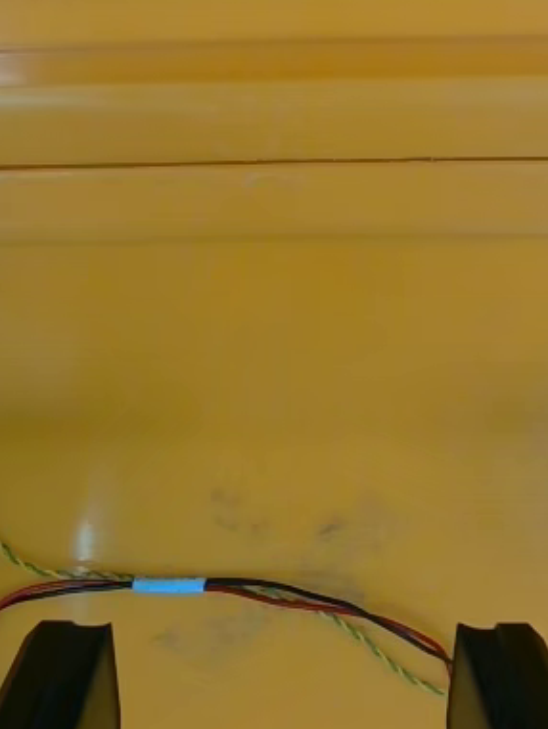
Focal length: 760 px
- pixel (221, 408) depth estimate: 9.2 in.
- true distance pixel (221, 408) to pixel (424, 684): 5.0 in.
- front-most of pixel (424, 684), pixel (330, 463): Pixel (330, 463).
- depth at pixel (219, 469): 9.6 in.
- distance from pixel (108, 506) to pixel (219, 469): 1.5 in.
